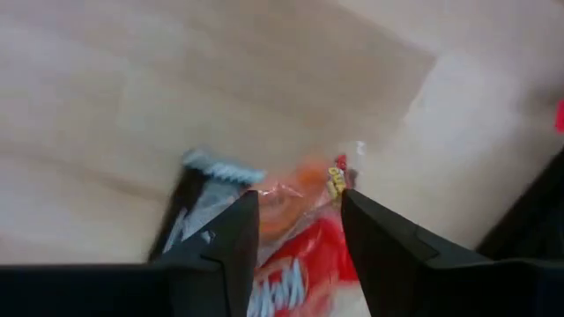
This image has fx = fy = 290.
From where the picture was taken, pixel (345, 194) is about 4.2 inches away.
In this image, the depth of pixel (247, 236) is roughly 3.0 inches.
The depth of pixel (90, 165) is 4.6 inches.
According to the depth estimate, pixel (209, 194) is 4.7 inches from the camera.
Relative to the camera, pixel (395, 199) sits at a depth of 5.4 inches.
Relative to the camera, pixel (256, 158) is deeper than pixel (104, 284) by 3.5 inches.
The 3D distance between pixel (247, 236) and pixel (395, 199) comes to 3.5 inches.
